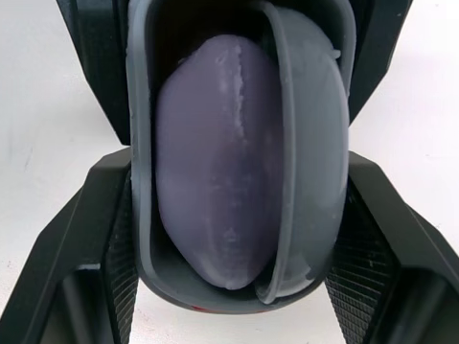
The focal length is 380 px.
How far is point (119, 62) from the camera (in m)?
0.065
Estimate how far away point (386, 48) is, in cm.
6.8
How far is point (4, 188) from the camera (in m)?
0.132
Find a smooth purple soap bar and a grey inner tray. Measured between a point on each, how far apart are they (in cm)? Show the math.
Smooth purple soap bar: at (210, 174), depth ≈ 5.7 cm
Grey inner tray: at (306, 146), depth ≈ 5.5 cm
Offset in the image plane ≈ 1.5 cm
Depth offset = 5.7 - 5.5 = 0.2 cm
Straight-line distance = √(offset in the image plane² + depth offset²) = √(1.5² + 0.2²) = 1.5 cm
